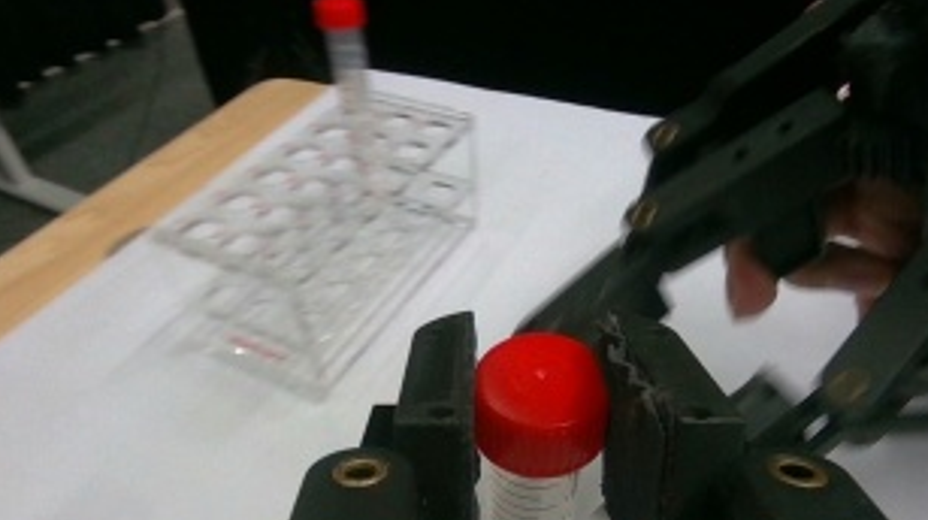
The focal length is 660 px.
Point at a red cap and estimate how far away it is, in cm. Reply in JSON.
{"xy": [542, 388], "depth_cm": 8.7}
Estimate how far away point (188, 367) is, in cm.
32.9
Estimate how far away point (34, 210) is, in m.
1.536
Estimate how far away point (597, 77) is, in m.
0.940
